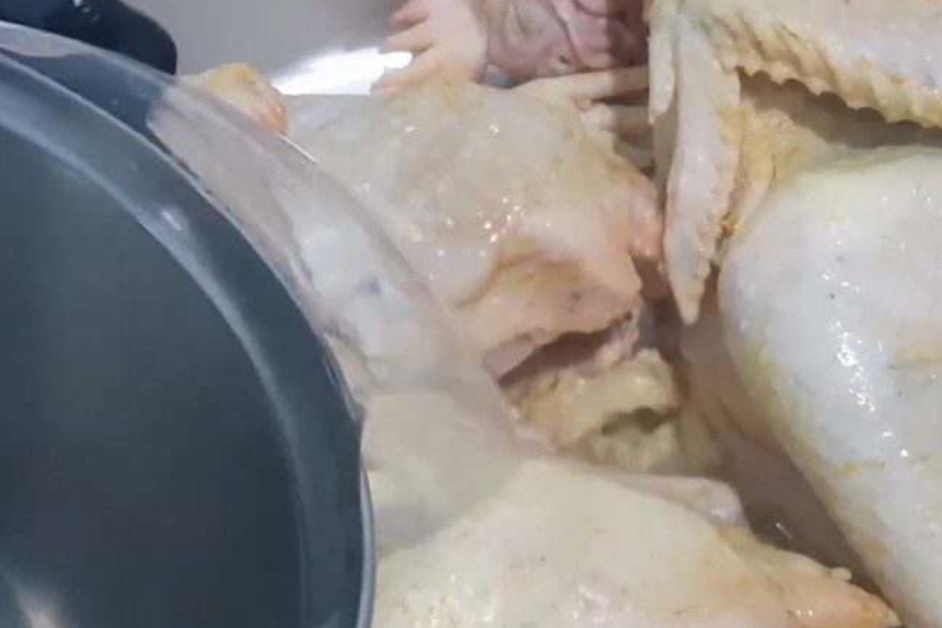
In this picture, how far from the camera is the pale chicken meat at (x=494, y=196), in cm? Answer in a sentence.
In camera coordinates, the pale chicken meat at (x=494, y=196) has a depth of 54.9 centimeters.

